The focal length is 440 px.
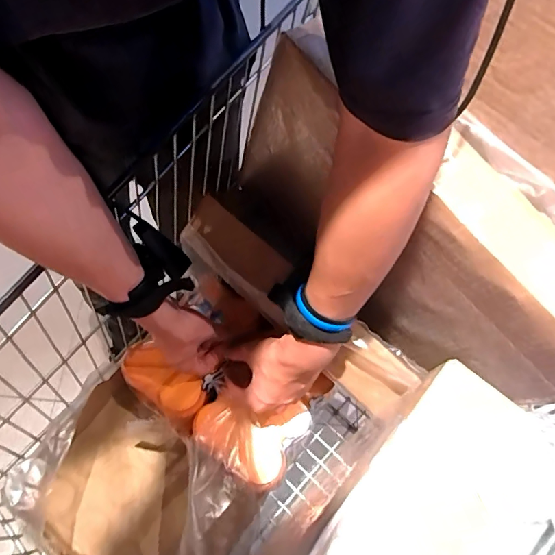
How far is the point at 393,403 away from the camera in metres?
0.495

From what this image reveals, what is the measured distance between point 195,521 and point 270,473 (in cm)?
10.1

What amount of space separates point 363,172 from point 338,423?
495 mm

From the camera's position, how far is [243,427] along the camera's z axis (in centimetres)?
56.1

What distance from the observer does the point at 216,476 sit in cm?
52.7

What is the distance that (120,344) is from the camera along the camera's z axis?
1070 mm

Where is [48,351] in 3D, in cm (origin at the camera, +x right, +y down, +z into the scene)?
(-57.2, 18.2, 104.9)

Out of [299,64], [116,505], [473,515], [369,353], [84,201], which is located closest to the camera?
[473,515]

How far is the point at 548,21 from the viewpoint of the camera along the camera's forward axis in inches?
13.53

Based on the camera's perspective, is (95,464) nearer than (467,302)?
No

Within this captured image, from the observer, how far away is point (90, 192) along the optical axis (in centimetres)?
33.2

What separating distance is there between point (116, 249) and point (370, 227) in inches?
8.44

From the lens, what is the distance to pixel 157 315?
447 mm

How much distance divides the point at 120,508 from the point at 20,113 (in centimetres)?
55.0

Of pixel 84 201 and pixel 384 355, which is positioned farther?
pixel 384 355

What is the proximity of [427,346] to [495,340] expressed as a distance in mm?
97

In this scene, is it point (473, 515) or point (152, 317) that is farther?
point (152, 317)

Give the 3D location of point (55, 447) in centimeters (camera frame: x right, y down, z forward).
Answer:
(-27.4, 20.8, 52.7)

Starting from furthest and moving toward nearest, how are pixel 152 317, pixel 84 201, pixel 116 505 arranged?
pixel 116 505
pixel 152 317
pixel 84 201

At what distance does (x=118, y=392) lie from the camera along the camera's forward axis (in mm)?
672

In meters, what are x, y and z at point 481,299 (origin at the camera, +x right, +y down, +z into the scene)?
(0.173, 0.017, 0.401)

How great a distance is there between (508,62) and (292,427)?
1.493ft

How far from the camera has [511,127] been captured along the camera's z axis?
38.6cm
